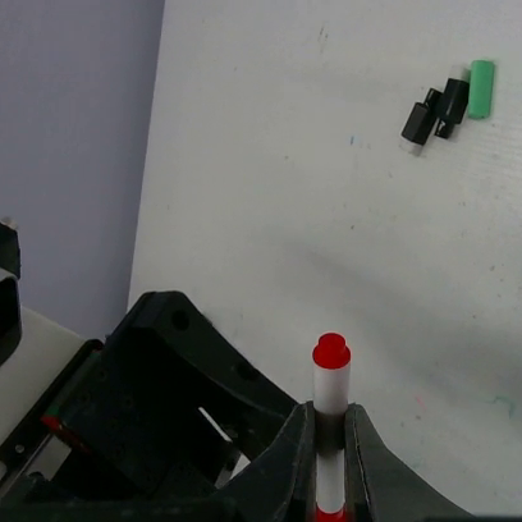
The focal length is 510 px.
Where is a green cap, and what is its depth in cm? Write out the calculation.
Position in the image: (482, 71)
Edges: (478, 118), (483, 60)
Apparent span = sqrt((483 - 478)**2 + (118 - 60)**2) = 58 px
Actual span ~ 3.2 cm
Distance from the camera = focal length * actual span / apparent span = 510 * 3.2 / 58 = 28.1 cm
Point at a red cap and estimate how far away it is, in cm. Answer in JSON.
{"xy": [332, 352], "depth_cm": 12.2}
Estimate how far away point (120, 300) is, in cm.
73.3
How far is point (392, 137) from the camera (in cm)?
34.3
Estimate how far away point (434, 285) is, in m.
0.323
